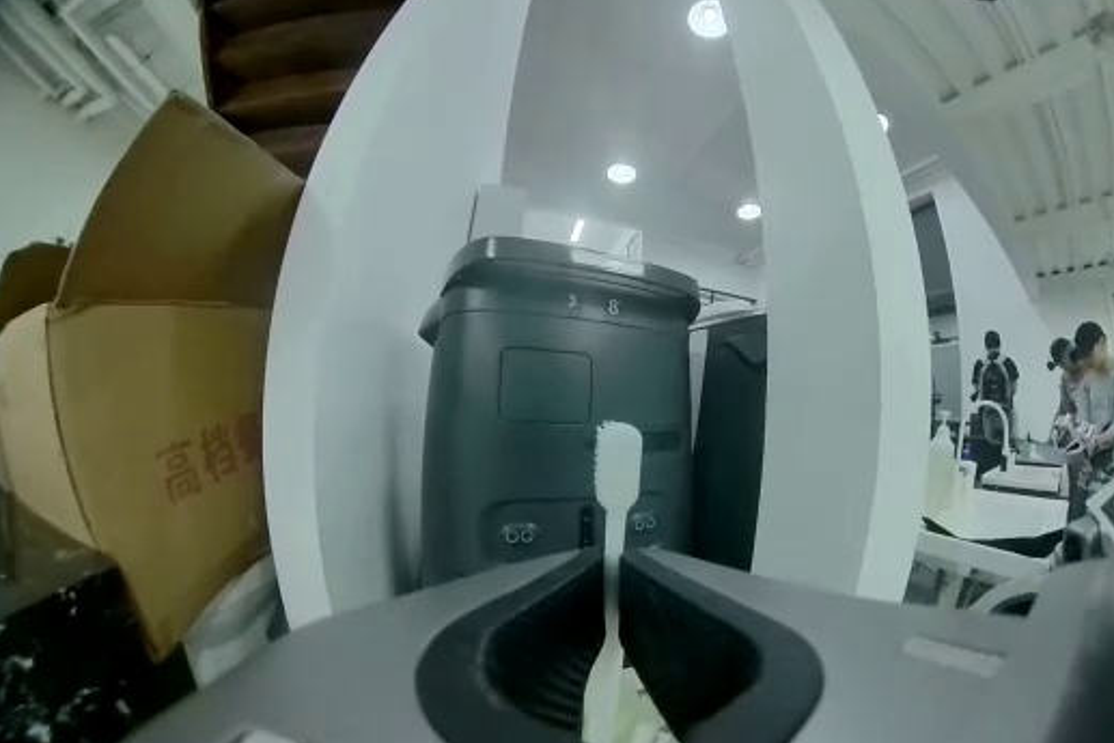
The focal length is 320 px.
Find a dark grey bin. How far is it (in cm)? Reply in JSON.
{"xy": [539, 393], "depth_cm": 52.1}
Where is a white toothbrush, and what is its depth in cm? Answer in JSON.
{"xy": [617, 466], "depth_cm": 10.5}
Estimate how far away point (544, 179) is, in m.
4.490
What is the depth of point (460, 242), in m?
1.279
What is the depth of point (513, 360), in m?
0.509
